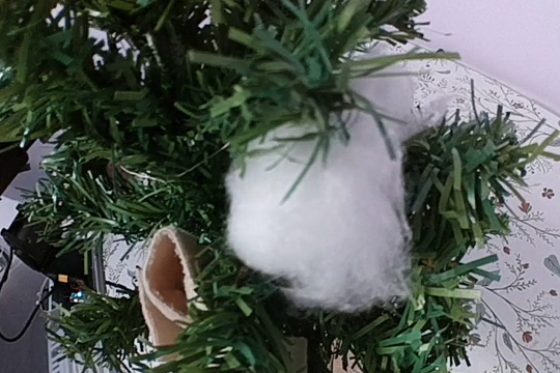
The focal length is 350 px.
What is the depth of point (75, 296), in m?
0.466
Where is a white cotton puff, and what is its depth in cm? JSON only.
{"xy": [336, 239], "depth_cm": 5.5}
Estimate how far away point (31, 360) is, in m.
0.438
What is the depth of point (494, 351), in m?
0.273
